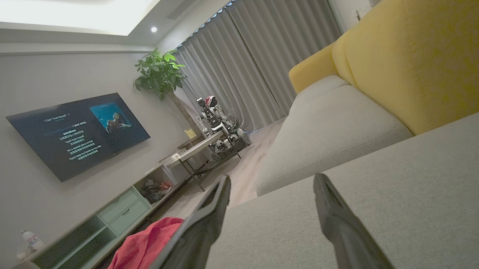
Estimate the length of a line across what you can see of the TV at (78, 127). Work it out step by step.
Physical size ≈ 74.1 cm
Endpoints: (66, 103), (97, 164)
Size in pixels = √((97 − 66)² + (164 − 103)²) = 68 px
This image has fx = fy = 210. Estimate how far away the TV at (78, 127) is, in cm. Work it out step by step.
Distance from the camera = focal length × physical size / size in pixels = 210 × 74.1 / 68 = 228.8 cm
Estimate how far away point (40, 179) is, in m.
1.801
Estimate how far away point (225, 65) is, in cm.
381.2
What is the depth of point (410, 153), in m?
0.388
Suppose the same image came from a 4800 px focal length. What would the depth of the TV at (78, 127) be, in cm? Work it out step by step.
Distance from the camera = focal length × physical size / size in pixels = 4800 × 74.1 / 68 = 5230.6 cm
